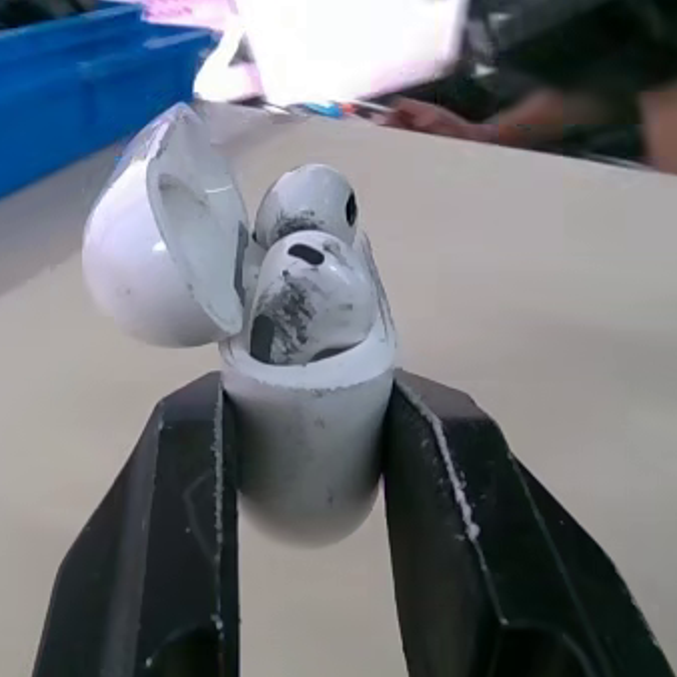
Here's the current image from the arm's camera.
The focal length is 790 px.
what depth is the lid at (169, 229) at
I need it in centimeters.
7.5 cm
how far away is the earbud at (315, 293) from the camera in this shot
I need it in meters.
0.081 m
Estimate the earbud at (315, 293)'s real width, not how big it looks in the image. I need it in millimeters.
13 mm
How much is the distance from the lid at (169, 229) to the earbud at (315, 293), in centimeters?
1.7 cm
